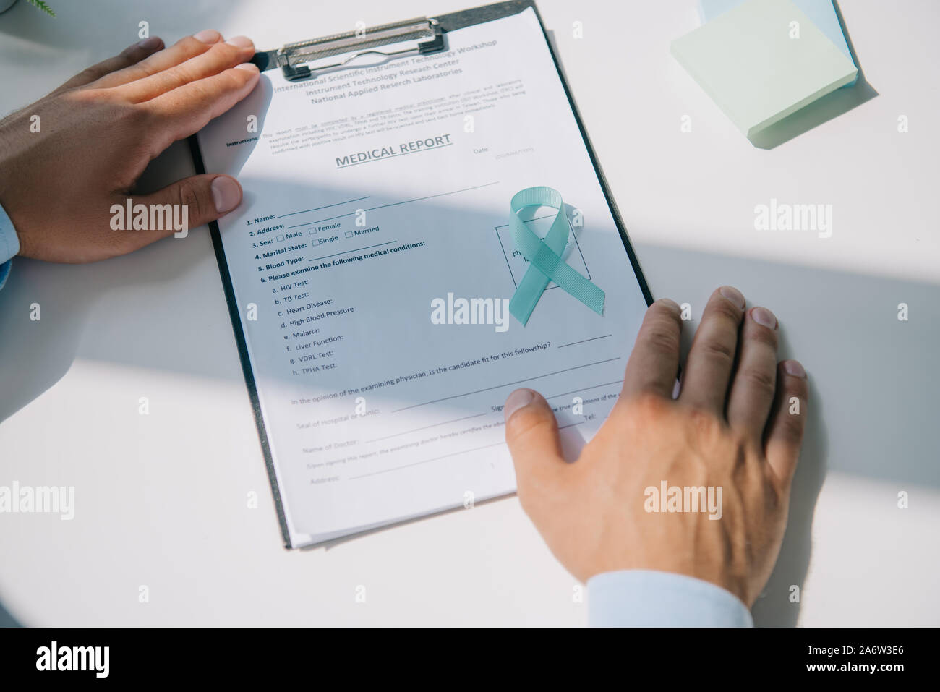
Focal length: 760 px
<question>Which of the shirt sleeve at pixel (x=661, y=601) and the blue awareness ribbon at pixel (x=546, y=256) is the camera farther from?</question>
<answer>the blue awareness ribbon</answer>
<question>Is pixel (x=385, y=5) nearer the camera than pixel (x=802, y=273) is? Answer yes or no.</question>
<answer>no</answer>
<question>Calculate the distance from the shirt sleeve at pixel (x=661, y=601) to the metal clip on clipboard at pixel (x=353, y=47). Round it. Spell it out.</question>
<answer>thirty-six centimetres</answer>
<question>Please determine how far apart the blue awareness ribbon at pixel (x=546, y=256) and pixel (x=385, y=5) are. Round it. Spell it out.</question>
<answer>twenty-one centimetres</answer>
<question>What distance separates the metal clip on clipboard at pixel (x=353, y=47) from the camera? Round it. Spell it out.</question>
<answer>forty-six centimetres</answer>
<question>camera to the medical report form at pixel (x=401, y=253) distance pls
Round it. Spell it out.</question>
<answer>forty-one centimetres</answer>
